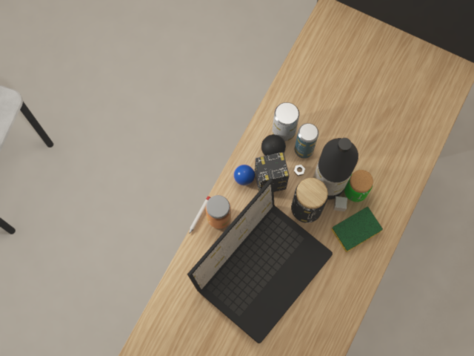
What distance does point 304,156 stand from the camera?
74.16 inches

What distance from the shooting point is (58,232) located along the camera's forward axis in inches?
107.28

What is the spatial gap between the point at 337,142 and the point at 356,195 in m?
0.238

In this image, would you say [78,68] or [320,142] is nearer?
[320,142]

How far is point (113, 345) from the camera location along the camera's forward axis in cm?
259.4

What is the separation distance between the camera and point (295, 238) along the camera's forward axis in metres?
1.822

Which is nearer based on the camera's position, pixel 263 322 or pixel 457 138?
pixel 263 322

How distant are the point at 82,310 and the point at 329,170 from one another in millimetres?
1369

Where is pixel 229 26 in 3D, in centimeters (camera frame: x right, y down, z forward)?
(-3.0, -65.3, 299.9)

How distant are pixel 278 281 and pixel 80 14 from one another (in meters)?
1.755

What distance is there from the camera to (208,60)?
9.677 feet

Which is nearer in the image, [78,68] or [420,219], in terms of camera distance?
[420,219]

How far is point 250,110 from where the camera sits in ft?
9.450

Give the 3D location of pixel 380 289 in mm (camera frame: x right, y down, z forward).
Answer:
(547, 426, 2656)

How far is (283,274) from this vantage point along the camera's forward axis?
1.793 meters

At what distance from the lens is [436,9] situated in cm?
185.6

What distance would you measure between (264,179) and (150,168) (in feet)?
3.716
